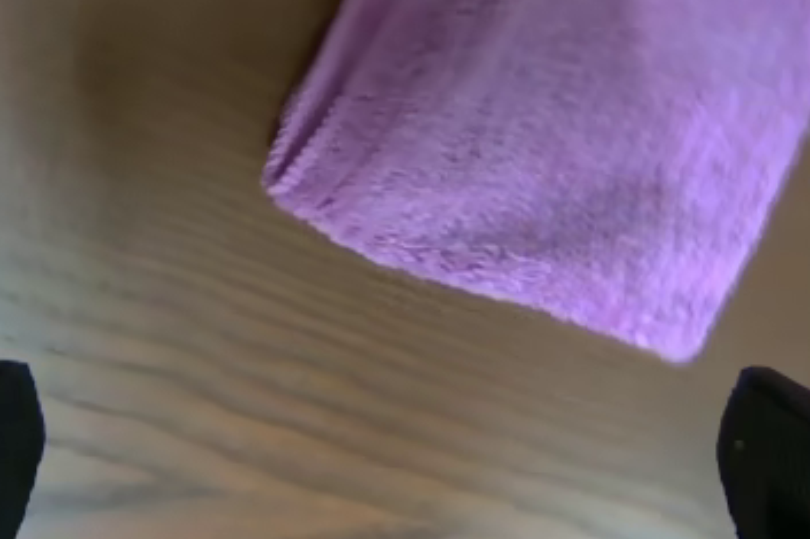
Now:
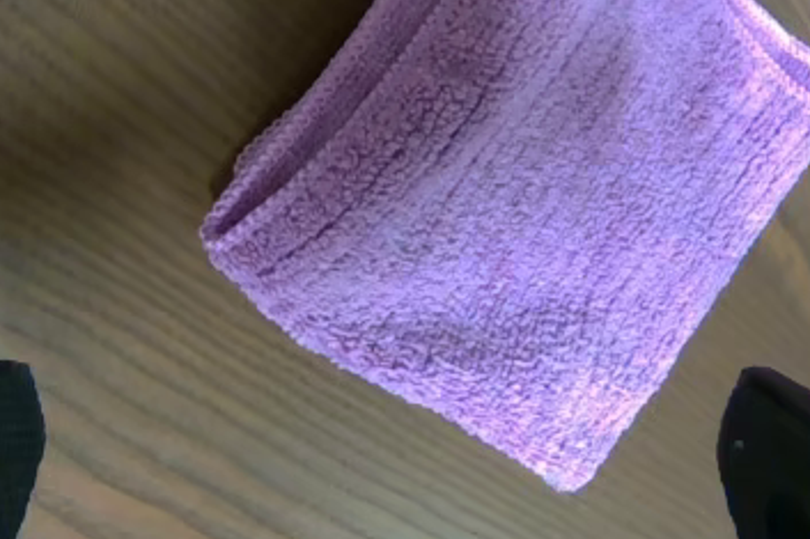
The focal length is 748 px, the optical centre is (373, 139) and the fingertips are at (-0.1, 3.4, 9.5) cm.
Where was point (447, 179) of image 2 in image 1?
[478, 86]
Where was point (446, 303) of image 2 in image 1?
[510, 203]
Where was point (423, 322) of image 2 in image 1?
[491, 223]
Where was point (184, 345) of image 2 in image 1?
[280, 285]
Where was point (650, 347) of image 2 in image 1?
[734, 208]
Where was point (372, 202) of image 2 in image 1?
[406, 121]
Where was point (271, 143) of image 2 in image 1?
[306, 89]
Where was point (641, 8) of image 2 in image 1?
out of view
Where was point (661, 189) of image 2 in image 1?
[713, 51]
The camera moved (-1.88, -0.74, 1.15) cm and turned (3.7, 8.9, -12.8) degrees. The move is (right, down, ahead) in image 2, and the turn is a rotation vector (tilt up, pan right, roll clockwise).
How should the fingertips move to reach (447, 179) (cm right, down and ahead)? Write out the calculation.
Same point in image 1: (478, 86)
Lens distortion: small
Corrected for the turn = (478, 86) rotated by (-3.7, -8.9, 12.8) degrees = (366, 146)
Parallax in x = 366 - 447 = -81 px
Pixels from centre = 366 - 373 = -7 px
Depth = (focal length × move right - pixels from centre × move ahead) / parallax = (748 × (-1.88) - (-7) × 1.15) / (-81) = (-1406.24 - (-8.05)) / (-81) = -1398.19 / (-81) = 17.3 cm
Right of the camera = (x - centre x) × depth / focal length = (447 - 373) × 17.3 / 748 = 1.7 cm
Down from the camera = (y - centre y) × depth / focal length = (179 - 139) × 17.3 / 748 = 0.9 cm
Offset = (right, down, depth) - fingertips = (1.7, 0.9, 17.3) - (-0.1, 3.4, 9.5) = (1.8, -2.5, 7.8) cm
Would closing now pinch that exact spot? no
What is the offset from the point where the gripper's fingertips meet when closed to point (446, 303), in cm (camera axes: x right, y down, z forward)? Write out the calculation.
Same point in image 1: (510, 203)
Lens distortion: small
Corrected for the turn = (510, 203) rotated by (-3.7, -8.9, 12.8) degrees = (371, 266)
Parallax in x = 371 - 446 = -75 px
Pixels from centre = 371 - 373 = -2 px
Depth = (focal length × move right - pixels from centre × move ahead) / parallax = (748 × (-1.88) - (-2) × 1.15) / (-75) = (-1406.24 - (-2.3)) / (-75) = -1403.94 / (-75) = 18.7 cm
Right of the camera = (x - centre x) × depth / focal length = (446 - 373) × 18.7 / 748 = 1.8 cm
Down from the camera = (y - centre y) × depth / focal length = (303 - 139) × 18.7 / 748 = 4.1 cm
Offset = (right, down, depth) - fingertips = (1.8, 4.1, 18.7) - (-0.1, 3.4, 9.5) = (1.9, 0.7, 9.2) cm
Would closing now pinch that exact spot? no
